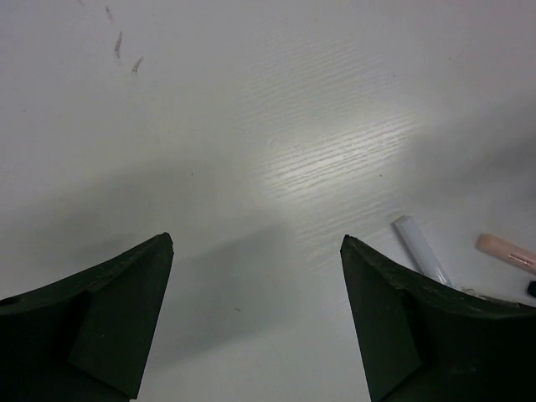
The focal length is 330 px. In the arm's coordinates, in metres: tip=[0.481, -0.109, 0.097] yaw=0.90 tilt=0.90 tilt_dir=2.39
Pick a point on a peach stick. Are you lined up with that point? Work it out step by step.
Peach stick: pixel (505, 252)
Going straight down, the gripper lands at: (250, 230)
Offset right in the picture ≈ 0.195 m
Offset up in the picture ≈ -0.021 m
Picture right, in the arm's axes = (cos(yaw), sin(yaw)) = (cos(0.90), sin(0.90)) = (0.622, 0.783)
Picture up, in the arm's axes = (-sin(yaw), cos(yaw)) = (-0.783, 0.622)
Move = offset right × picture right + offset up × picture up = 0.195 × (0.622, 0.783) + (-0.021) × (-0.783, 0.622) = (0.138, 0.140) m
Target = tip + move = (0.481, -0.109) + (0.138, 0.140) = (0.619, 0.031) m
Distance to move = √(0.138² + 0.140²) = 0.197 m
Lined up (within 0.02 m)? 0.197 ≥ 0.02, so no
